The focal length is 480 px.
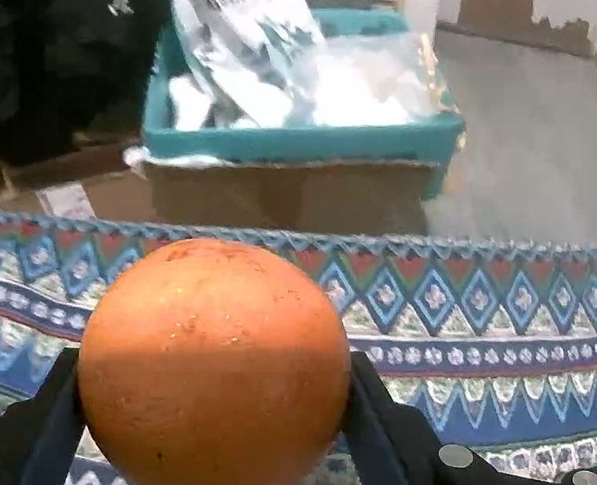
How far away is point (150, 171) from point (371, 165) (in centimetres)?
24.3

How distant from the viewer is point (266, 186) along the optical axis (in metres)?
0.532

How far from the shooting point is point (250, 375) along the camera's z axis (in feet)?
0.283

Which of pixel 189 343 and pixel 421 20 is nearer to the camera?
pixel 189 343

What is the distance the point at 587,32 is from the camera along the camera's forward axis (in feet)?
4.749

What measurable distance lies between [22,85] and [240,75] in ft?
1.026

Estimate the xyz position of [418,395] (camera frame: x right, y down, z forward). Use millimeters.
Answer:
(80, 98, 297)

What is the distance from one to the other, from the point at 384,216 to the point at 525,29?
4.413 feet

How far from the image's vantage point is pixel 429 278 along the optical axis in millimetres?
333

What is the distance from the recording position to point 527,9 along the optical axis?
4.648 feet

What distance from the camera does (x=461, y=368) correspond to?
0.307 m

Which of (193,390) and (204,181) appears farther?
(204,181)

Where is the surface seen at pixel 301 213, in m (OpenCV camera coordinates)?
(0.003, -0.035, 0.572)

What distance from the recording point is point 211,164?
49.3 cm

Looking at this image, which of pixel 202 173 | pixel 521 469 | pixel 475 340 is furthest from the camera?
pixel 202 173

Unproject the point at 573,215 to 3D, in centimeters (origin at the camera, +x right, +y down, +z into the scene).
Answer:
(61.5, -5.7, 95.0)

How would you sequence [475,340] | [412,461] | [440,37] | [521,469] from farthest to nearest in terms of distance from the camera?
[440,37] > [475,340] > [521,469] > [412,461]

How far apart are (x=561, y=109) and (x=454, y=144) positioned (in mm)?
971

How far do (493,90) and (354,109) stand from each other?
945mm

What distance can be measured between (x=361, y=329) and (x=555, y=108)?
125.2 centimetres

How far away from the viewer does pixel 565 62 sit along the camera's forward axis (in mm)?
1449

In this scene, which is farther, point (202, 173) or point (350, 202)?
point (350, 202)

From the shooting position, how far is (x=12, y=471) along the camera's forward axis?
0.064 meters
